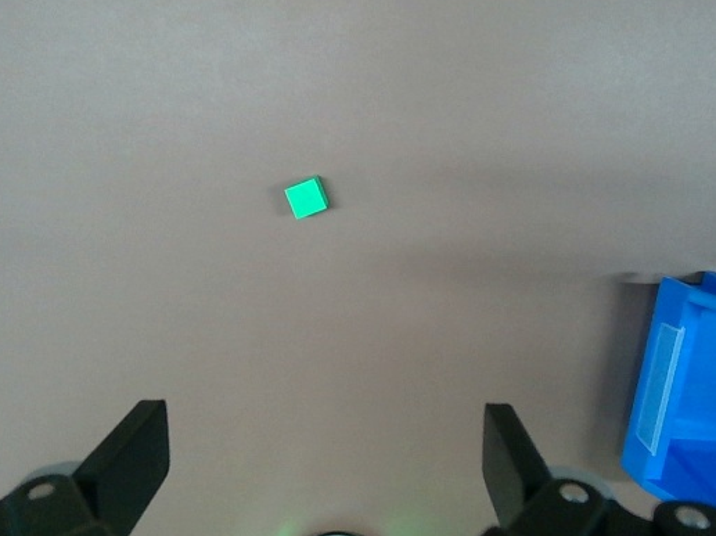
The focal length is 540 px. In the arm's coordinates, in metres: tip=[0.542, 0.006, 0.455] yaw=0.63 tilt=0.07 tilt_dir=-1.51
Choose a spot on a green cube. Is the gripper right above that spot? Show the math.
Green cube: at (306, 197)
Where the gripper would land: (368, 229)
Error right in the image ≈ -0.065 m
Error up in the image ≈ 0.040 m
Image right, in the arm's axes = (cos(yaw), sin(yaw)) = (cos(0.63), sin(0.63)) = (0.808, 0.589)
Image up, in the arm's axes = (-sin(yaw), cos(yaw)) = (-0.589, 0.808)
Move = error right × image right + error up × image up = -0.065 × (0.808, 0.589) + 0.040 × (-0.589, 0.808) = (-0.076, -0.006) m
Goal = tip + move = (0.542, 0.006) + (-0.076, -0.006) = (0.466, 0.000) m
Length of the move = √((-0.076)² + (-0.006)²) = 0.076 m
Lined up (within 0.02 m)? 0.076 ≥ 0.02, so no
